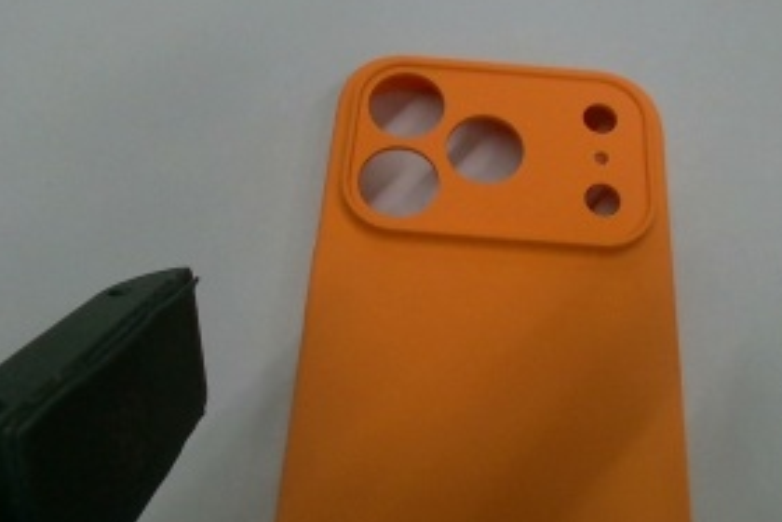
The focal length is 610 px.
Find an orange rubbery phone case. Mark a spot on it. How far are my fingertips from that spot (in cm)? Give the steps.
Where the fingertips would meet: at (485, 291), depth ~ 11.4 cm
Orange rubbery phone case: at (487, 467), depth ~ 11.1 cm
Ahead = object depth - fingertip depth = 11.1 - 11.4 = -0.3 cm
Right of the fingertips ~ 0.0 cm
Down from the fingertips ~ 3.2 cm
Straight-line distance = sqrt(ahead**2 + right**2 + down**2) = sqrt((-0.3)**2 + 0.0**2 + 3.2**2) = 3.2 cm
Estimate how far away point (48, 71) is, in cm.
15.1
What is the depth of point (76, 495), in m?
0.062
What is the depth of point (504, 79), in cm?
14.0
